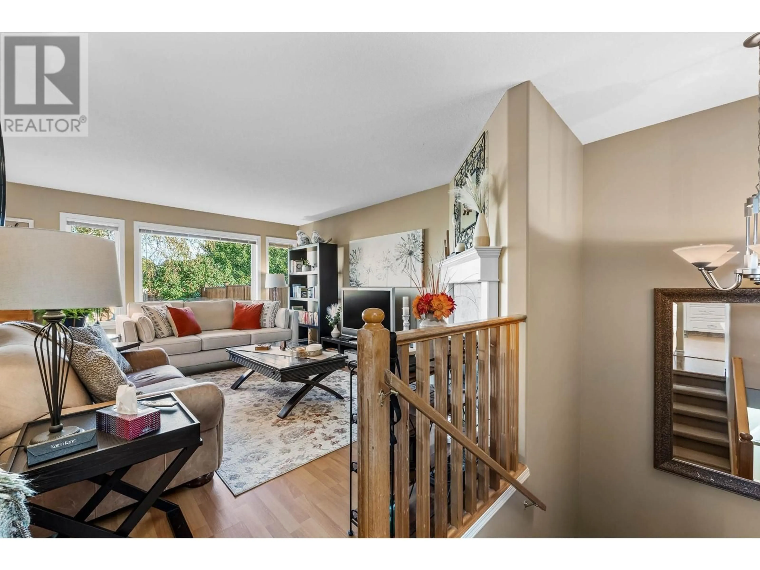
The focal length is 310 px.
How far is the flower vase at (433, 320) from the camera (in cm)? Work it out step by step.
Edges: (418, 326), (447, 323)
True size: about 20.4 cm
Apparent size = sqrt((447 - 418)^2 + (326 - 323)^2) = 29 px
Depth = focal length * true size / apparent size = 310 * 20.4 / 29 = 218.1 cm
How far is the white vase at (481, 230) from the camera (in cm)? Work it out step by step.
Edges: (481, 213), (481, 246)
True size: about 22.6 cm
Apparent size = 246 - 213 = 33 px
Depth = focal length * true size / apparent size = 310 * 22.6 / 33 = 212.3 cm
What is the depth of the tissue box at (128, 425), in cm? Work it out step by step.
Edges: (96, 424), (160, 422)
True size: about 26.8 cm
Apparent size = sqrt((160 - 96)^2 + (424 - 422)^2) = 64 px
Depth = focal length * true size / apparent size = 310 * 26.8 / 64 = 129.8 cm
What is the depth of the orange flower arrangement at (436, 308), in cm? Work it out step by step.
Edges: (412, 306), (455, 306)
True size: about 29.9 cm
Apparent size = 455 - 412 = 43 px
Depth = focal length * true size / apparent size = 310 * 29.9 / 43 = 215.6 cm
